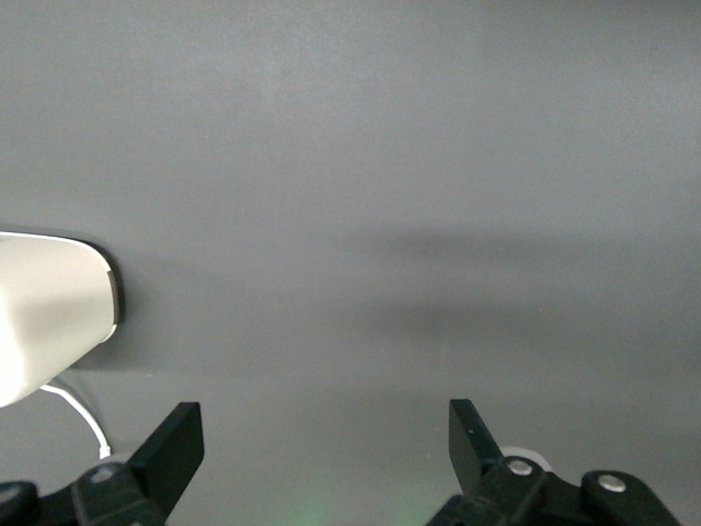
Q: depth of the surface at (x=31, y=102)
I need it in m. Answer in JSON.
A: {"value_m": 0.454}
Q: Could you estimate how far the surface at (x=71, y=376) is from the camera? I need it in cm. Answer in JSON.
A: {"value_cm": 56.0}
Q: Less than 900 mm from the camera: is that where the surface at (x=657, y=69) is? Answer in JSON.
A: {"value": true}
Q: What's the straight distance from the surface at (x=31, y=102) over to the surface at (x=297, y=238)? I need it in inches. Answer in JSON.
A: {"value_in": 12.6}
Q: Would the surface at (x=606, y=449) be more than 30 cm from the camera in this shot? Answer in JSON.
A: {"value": true}
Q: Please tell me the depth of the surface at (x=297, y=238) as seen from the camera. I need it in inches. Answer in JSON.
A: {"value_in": 19.2}
